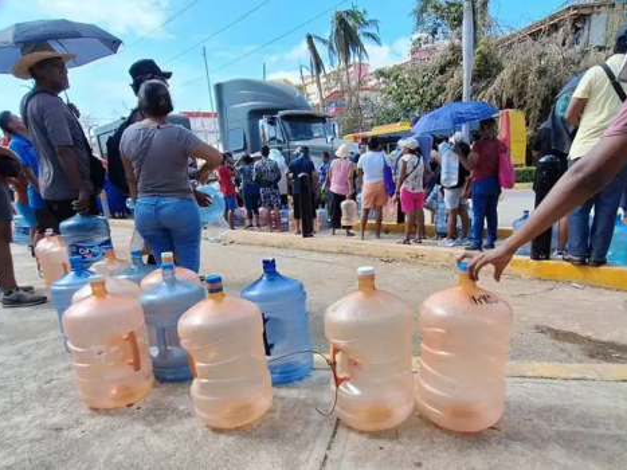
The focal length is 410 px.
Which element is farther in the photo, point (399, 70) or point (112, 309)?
point (399, 70)

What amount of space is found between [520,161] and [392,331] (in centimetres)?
1733

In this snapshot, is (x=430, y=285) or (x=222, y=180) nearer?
(x=430, y=285)

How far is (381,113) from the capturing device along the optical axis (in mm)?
27795

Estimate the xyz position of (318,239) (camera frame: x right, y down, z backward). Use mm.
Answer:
(84, 66, -6004)

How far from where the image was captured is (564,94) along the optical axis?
3.88 meters

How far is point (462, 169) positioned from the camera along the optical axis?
229 inches

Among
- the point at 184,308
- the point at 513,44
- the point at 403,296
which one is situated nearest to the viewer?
the point at 184,308

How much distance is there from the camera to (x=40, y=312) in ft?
11.9

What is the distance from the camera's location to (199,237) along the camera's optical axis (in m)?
3.08

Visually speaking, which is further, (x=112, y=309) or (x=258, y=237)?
(x=258, y=237)

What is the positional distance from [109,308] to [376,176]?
5.05 m

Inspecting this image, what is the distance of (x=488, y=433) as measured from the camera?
160cm

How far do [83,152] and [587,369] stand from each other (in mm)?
3752

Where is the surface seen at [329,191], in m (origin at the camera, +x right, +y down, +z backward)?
(0.35, -0.92, -8.61)

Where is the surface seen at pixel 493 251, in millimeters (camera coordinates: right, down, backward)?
(667, 61, -1499)

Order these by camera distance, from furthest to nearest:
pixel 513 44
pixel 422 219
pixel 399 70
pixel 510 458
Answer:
pixel 399 70, pixel 513 44, pixel 422 219, pixel 510 458

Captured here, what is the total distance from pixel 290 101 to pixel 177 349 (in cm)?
1437

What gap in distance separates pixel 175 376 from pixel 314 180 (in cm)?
653

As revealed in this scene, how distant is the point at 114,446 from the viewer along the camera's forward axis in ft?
5.63

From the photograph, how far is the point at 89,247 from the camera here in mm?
3491

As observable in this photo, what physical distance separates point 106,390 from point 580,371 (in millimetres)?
2311

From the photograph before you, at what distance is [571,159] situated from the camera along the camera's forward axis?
11.8 feet
